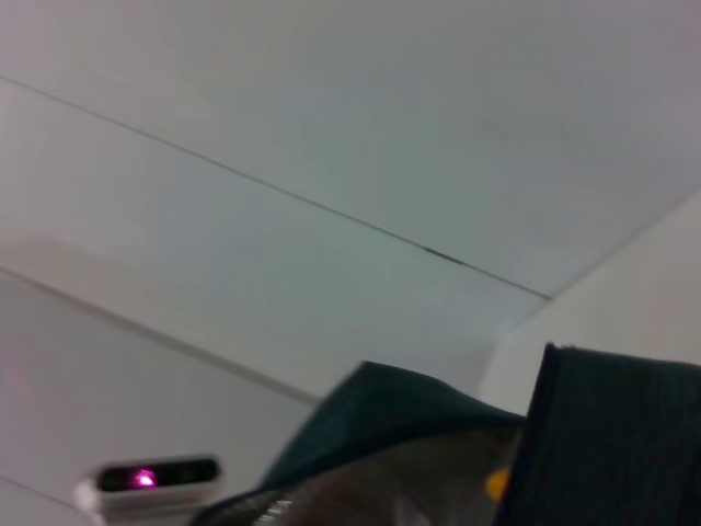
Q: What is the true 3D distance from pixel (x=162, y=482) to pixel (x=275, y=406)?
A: 95.2 centimetres.
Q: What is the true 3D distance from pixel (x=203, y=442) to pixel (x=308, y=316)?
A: 55.5 centimetres.
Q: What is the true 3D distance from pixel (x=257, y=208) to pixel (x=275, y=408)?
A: 76.1 centimetres.
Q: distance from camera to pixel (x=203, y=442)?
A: 139.0 centimetres.
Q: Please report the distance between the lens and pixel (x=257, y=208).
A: 76.6 centimetres.
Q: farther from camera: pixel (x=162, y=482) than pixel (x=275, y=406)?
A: No.
